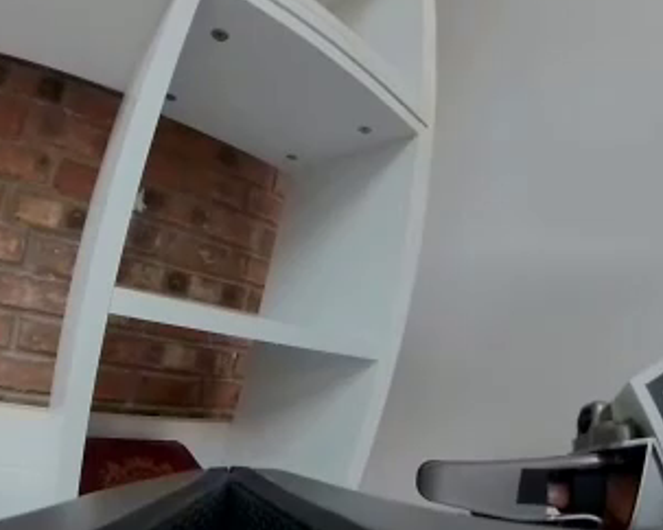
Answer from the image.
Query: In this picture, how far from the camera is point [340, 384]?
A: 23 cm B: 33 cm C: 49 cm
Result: B
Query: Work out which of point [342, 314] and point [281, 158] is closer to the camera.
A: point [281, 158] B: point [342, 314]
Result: B
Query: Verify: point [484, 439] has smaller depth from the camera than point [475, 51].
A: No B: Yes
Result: B
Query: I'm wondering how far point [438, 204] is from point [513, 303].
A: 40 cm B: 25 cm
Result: B
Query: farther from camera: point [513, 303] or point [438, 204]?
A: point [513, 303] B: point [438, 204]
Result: B
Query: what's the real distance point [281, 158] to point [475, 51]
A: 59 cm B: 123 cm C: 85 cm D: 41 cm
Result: A
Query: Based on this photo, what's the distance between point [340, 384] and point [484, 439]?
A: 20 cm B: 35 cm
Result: B
